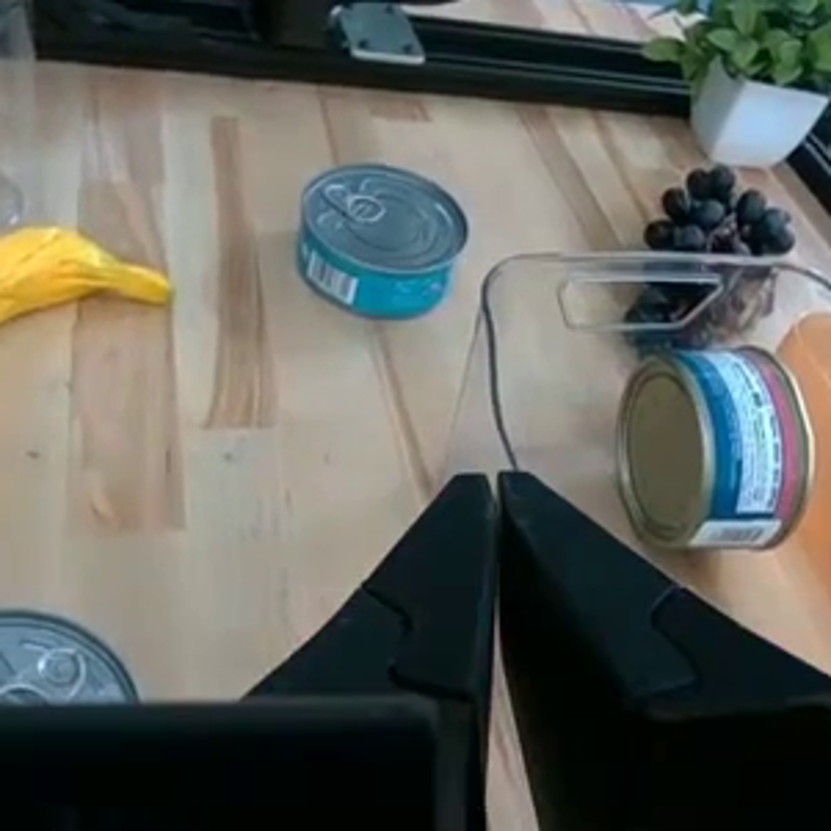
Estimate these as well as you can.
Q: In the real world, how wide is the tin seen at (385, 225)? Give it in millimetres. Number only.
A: 77
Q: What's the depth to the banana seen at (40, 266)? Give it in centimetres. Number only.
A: 38.1
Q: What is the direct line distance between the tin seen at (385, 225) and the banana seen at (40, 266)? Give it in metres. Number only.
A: 0.162
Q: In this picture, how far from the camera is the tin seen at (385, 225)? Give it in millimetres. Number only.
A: 450
